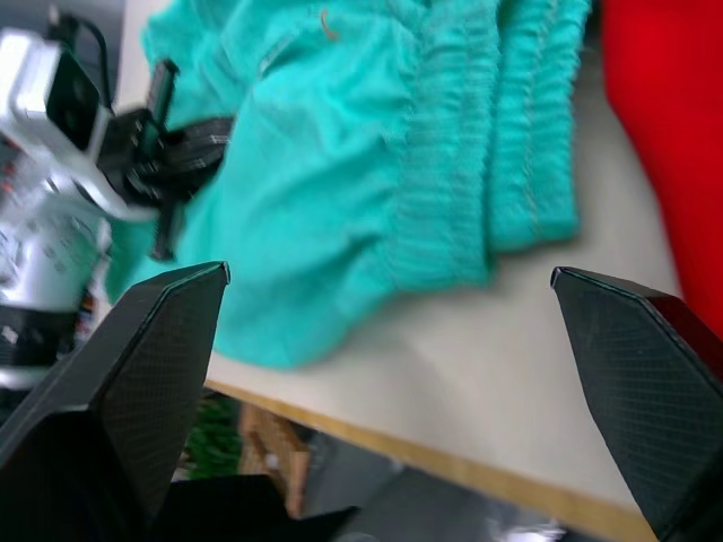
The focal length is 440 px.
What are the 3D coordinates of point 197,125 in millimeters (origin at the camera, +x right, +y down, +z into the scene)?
(-95, -83, 255)

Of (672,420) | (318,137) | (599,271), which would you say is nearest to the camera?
(672,420)

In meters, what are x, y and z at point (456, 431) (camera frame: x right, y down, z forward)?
(0.031, 0.052, 0.140)

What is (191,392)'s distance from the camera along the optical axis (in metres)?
0.079

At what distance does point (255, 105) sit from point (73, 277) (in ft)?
0.737

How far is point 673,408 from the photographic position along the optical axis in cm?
6.2

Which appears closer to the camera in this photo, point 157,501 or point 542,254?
point 157,501

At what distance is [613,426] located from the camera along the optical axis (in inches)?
3.04

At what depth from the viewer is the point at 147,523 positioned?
0.066m

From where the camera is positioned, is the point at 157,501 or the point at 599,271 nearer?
the point at 157,501

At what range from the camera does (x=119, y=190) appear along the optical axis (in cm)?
26.1

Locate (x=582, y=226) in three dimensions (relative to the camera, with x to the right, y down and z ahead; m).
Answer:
(0.057, -0.011, 0.114)

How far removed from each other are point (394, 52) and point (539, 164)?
0.062 metres

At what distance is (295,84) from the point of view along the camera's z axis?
0.540ft

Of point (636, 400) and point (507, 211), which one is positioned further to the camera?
point (507, 211)

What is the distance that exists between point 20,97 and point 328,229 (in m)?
0.173

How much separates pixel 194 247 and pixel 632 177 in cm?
20.0

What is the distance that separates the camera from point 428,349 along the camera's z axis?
0.148m

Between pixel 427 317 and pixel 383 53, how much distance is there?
0.088 meters

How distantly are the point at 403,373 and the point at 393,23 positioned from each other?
0.118m

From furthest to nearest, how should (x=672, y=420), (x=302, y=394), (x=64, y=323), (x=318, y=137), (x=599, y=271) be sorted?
(x=64, y=323), (x=302, y=394), (x=318, y=137), (x=599, y=271), (x=672, y=420)

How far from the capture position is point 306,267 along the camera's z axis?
0.534 ft

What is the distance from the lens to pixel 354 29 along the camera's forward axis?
0.504ft
